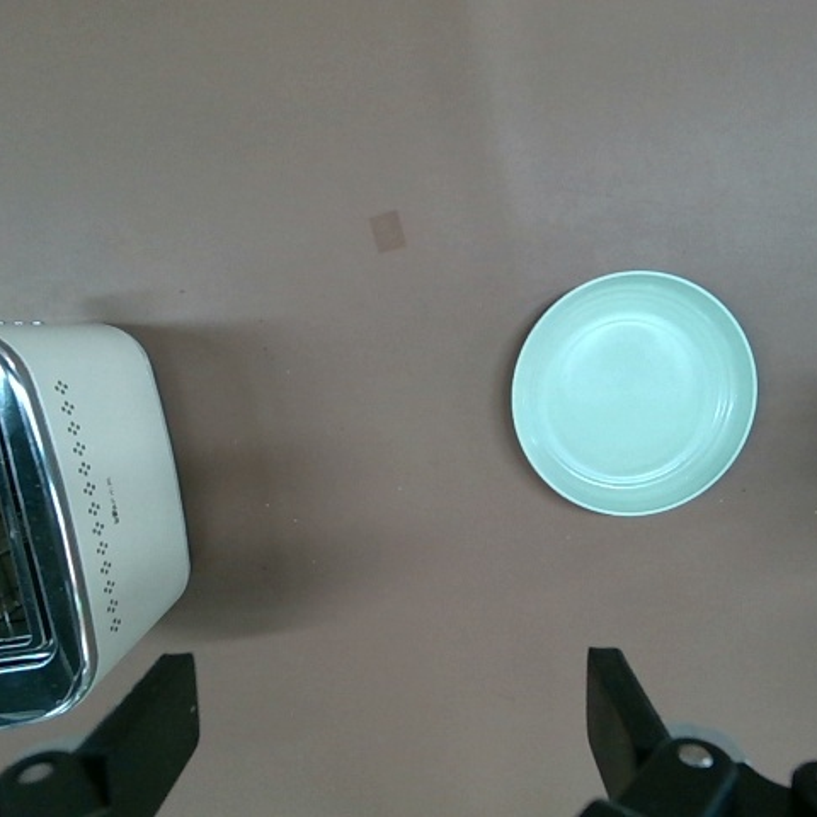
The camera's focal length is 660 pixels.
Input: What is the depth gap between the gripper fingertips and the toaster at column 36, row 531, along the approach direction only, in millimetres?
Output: About 219 millimetres.
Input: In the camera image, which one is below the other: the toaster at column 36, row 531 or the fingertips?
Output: The fingertips.
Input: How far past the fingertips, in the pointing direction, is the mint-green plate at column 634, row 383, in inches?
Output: About 15.4 inches.
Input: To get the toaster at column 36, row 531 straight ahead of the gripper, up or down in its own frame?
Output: Down.
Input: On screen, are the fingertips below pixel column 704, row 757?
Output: No.
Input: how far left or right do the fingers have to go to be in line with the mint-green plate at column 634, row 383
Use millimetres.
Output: Right 173 millimetres.
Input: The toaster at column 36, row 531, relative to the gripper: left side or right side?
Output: Left.
